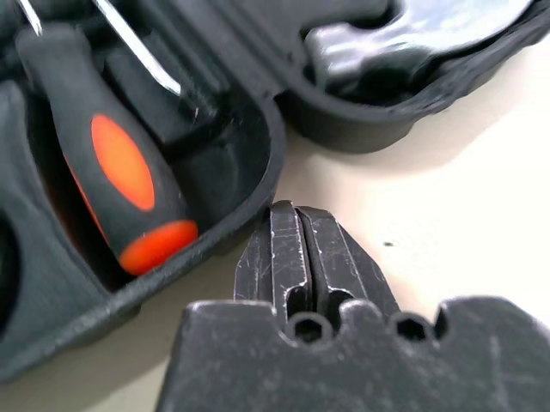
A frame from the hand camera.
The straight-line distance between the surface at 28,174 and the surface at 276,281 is 7.6 cm.
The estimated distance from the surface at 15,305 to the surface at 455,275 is 12.1 cm.
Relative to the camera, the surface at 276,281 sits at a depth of 6.4 cm.
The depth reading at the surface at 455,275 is 10.1 cm.
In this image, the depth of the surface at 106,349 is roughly 9.5 cm.
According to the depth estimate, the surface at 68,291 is 8.3 cm from the camera.
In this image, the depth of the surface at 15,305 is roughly 8.4 cm.
